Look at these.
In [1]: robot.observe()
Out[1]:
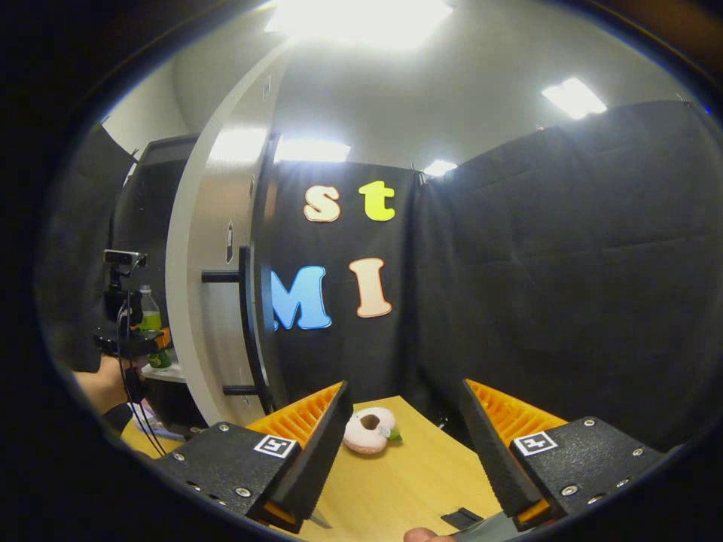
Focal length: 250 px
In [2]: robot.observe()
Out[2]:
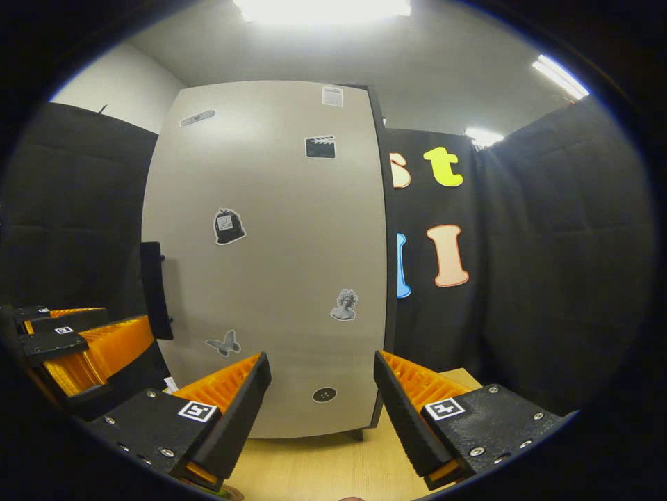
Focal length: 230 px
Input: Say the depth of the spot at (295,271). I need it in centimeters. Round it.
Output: 28
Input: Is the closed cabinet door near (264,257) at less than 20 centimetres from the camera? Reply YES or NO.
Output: NO
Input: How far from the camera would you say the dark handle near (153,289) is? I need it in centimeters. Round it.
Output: 20
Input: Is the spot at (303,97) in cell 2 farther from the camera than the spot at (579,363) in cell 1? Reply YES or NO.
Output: NO
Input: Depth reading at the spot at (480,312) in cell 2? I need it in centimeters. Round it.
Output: 81
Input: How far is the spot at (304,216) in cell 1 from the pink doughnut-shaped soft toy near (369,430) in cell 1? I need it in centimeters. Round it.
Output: 99
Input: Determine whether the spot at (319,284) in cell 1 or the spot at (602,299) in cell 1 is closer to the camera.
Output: spot at (602,299) in cell 1
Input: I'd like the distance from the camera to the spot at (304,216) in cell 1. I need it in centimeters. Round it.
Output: 107
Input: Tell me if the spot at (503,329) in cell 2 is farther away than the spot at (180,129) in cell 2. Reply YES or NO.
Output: YES
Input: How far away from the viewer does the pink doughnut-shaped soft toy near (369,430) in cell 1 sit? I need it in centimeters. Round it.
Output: 52
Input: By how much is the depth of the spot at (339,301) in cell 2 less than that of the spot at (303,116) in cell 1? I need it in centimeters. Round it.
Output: 156
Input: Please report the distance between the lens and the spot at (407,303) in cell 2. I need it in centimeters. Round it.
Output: 83
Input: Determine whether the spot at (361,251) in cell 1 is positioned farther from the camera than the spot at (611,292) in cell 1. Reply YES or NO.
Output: YES
